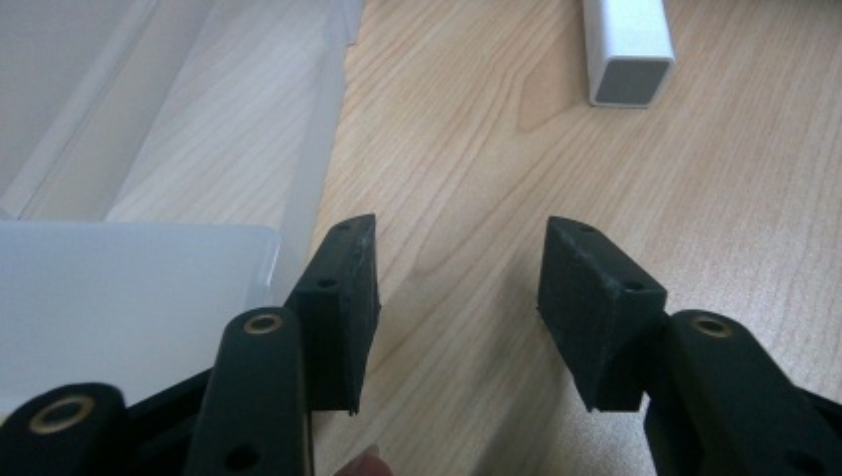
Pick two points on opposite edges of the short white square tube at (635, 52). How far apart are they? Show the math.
Physical size ≈ 2.5 cm
Opposite edges: (587, 55), (673, 50)
Size in pixels = √((673 − 587)² + (55 − 50)²) = 86 px
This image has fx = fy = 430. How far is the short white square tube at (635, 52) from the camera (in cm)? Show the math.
Distance = focal length × physical size / size in pixels = 430 × 2.5 / 86 = 12.5 cm
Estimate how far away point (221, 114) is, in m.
0.155
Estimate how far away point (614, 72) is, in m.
0.128
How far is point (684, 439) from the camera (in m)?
0.061
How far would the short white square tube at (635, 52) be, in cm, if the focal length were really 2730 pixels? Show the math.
Distance = focal length × physical size / size in pixels = 2730 × 2.5 / 86 = 79.4 cm
